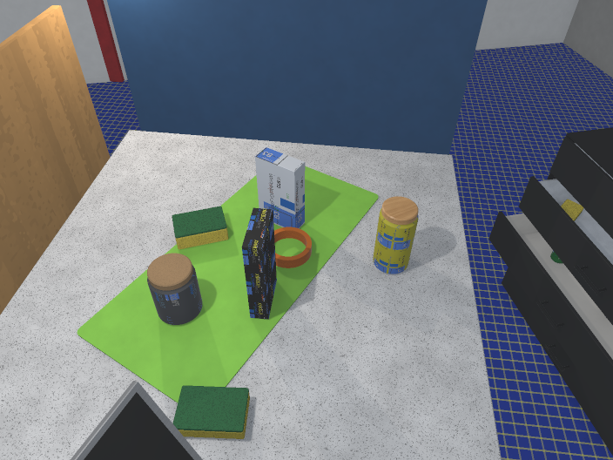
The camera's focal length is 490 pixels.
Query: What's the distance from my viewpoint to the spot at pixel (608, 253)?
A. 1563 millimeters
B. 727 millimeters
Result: A
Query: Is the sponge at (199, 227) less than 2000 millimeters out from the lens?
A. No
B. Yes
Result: B
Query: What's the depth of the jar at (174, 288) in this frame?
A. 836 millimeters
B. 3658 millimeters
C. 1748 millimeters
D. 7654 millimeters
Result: A
